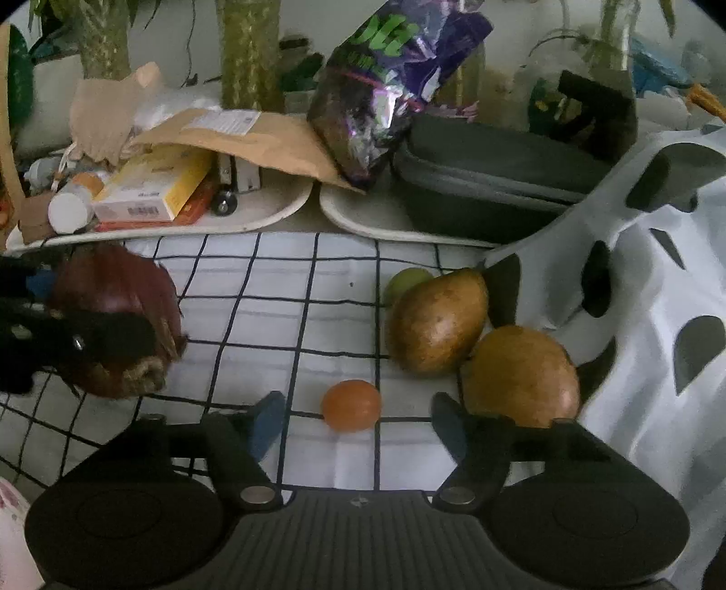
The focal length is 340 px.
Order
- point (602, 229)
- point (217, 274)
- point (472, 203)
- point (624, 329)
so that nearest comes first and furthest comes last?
point (624, 329), point (602, 229), point (472, 203), point (217, 274)

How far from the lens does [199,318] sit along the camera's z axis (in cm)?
20.9

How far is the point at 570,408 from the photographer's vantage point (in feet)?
0.43

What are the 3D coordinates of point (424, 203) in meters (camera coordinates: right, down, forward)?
(0.046, -0.079, 0.228)

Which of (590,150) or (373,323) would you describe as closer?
(373,323)

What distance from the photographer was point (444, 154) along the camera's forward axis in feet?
0.69

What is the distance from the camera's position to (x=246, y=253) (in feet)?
0.81

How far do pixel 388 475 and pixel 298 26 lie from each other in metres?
0.85

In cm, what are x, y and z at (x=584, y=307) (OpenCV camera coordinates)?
(12.9, -0.5, 16.4)

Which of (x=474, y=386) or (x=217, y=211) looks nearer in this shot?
(x=474, y=386)

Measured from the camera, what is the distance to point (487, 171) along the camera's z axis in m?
0.20

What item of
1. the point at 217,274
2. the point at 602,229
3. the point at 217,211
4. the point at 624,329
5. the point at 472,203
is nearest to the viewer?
the point at 624,329

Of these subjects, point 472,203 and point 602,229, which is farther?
point 472,203

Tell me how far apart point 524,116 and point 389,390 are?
361 millimetres

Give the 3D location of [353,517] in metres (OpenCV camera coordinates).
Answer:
(-0.001, 0.034, 0.051)

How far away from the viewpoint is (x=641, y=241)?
0.438 feet

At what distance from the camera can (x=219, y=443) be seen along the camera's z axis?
70 millimetres

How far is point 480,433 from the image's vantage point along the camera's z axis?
0.09m

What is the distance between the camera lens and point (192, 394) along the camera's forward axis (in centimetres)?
17.3

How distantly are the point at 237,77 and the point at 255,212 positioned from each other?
0.18 meters

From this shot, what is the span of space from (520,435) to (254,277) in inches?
7.99

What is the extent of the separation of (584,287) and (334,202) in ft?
0.66

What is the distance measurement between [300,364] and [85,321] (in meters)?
0.12
